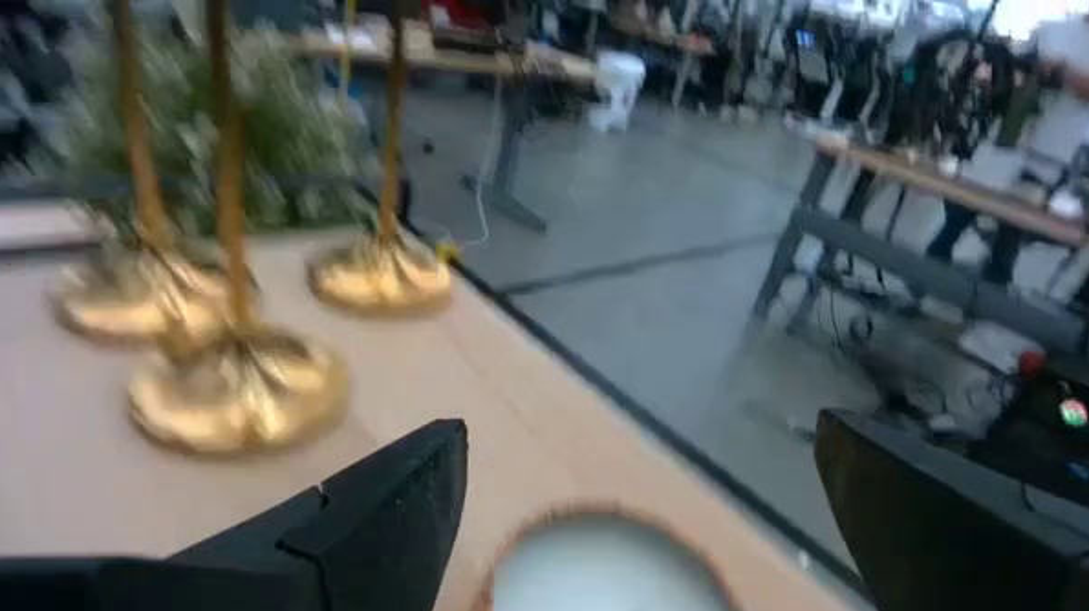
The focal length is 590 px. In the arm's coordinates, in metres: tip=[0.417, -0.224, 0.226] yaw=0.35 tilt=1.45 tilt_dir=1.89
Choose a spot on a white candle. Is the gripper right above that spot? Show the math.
White candle: at (610, 595)
Where the gripper would land: (593, 591)
Error right in the picture ~ 0.004 m
Error up in the picture ~ 0.000 m
Picture right, in the arm's axes = (cos(yaw), sin(yaw)) = (cos(0.35), sin(0.35)) = (0.939, 0.343)
Picture up, in the arm's axes = (-sin(yaw), cos(yaw)) = (-0.343, 0.939)
Move = error right * picture right + error up * picture up = 0.004 * (0.939, 0.343) + 0.000 * (-0.343, 0.939) = (0.004, 0.001) m
Target = tip + move = (0.417, -0.224) + (0.004, 0.001) = (0.421, -0.223) m
Distance to move = sqrt(0.004**2 + 0.001**2) = 0.004 m
Lined up (within 0.02 m)? 0.004 < 0.02, so yes
